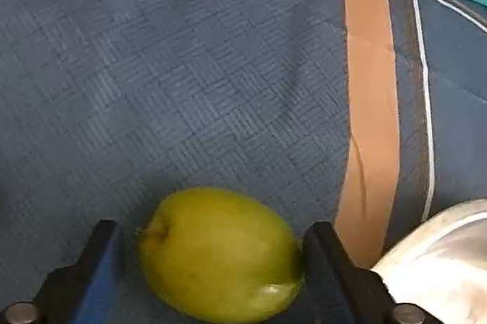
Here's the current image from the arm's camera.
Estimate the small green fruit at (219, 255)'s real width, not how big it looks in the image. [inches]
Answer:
1.8 inches
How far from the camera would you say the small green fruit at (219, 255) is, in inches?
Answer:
4.2 inches, roughly.
